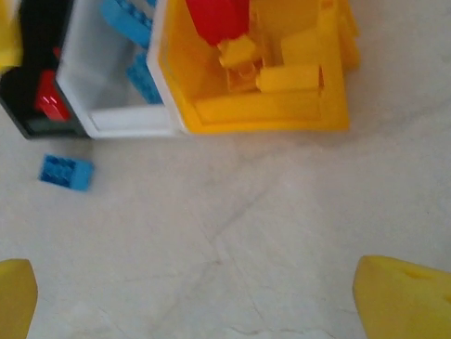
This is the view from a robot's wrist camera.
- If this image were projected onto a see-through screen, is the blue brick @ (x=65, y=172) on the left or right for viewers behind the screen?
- Right
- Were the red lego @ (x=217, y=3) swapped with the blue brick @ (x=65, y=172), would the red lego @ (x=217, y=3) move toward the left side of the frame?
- Yes
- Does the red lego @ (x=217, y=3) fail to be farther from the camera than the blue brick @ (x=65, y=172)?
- Yes
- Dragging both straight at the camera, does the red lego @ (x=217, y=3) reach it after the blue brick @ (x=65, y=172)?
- No
